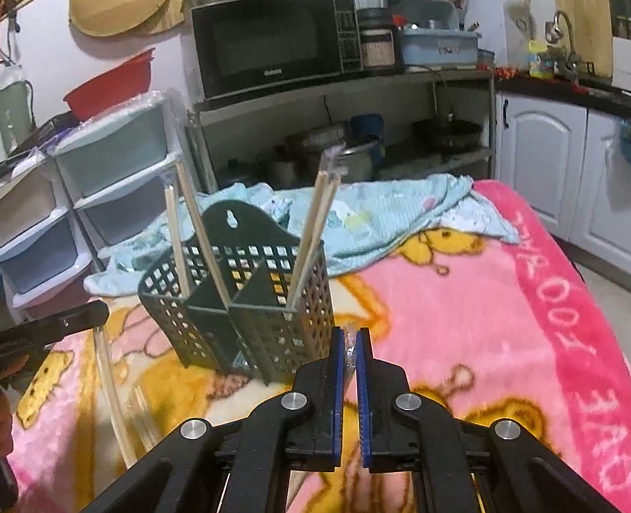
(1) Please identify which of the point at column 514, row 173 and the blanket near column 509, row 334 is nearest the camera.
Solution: The blanket near column 509, row 334
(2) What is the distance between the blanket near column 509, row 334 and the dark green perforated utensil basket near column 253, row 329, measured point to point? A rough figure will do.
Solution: 10 in
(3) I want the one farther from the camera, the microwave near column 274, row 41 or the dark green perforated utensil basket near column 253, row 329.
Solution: The microwave
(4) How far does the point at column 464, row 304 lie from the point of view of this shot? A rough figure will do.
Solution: 13 in
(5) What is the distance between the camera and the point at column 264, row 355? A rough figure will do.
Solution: 11 in
